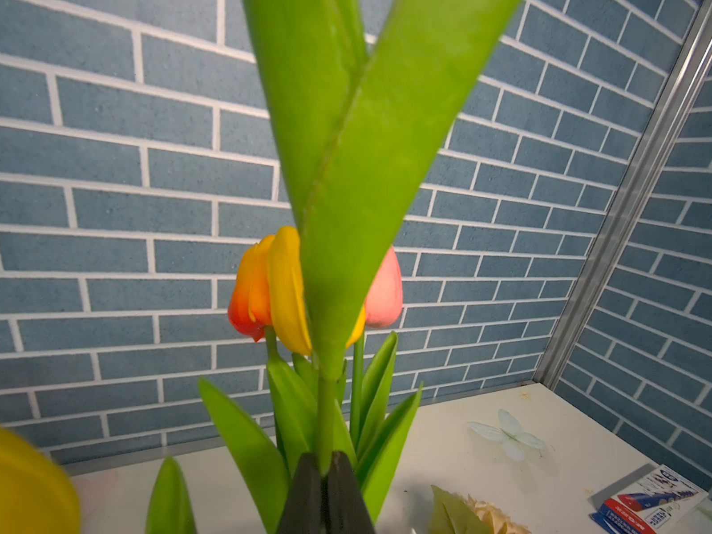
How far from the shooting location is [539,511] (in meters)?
0.388

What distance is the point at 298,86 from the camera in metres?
0.048

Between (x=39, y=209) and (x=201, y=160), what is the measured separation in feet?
0.472

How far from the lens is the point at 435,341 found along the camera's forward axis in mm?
526

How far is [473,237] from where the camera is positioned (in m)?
0.480

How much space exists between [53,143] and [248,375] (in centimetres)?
30.1

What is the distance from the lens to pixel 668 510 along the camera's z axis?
1.388 feet

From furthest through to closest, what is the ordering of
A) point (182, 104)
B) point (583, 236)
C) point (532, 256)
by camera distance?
point (583, 236) → point (532, 256) → point (182, 104)

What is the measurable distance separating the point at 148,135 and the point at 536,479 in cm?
61.0

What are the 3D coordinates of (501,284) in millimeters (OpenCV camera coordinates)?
(248, 31, 549)

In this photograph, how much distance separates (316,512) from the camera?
0.064 meters

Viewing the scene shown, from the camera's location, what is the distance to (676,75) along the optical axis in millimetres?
542

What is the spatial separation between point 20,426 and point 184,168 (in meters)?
0.318

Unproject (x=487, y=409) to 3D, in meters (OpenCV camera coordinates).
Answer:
(0.230, 0.237, 0.546)

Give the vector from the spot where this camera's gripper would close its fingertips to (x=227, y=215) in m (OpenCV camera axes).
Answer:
(-0.128, -0.106, 0.217)

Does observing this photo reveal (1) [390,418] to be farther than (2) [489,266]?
No

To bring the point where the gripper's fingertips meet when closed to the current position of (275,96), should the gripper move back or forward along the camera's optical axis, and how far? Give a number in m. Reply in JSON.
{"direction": "back", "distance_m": 0.042}

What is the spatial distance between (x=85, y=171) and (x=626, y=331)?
0.842 metres

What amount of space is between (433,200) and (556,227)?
10.83 inches

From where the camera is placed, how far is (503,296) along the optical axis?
56.3 centimetres

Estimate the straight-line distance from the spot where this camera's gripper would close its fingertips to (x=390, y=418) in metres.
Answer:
0.034

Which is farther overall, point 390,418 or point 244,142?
point 244,142

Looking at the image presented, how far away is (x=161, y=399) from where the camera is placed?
13.35 inches

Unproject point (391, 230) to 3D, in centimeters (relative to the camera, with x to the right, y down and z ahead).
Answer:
(0.6, -0.6, 5.5)

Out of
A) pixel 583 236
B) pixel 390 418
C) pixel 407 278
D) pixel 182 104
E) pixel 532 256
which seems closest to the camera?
pixel 390 418

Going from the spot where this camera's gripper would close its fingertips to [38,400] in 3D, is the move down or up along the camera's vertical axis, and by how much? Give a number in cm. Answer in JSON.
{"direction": "down", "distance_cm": 7.8}
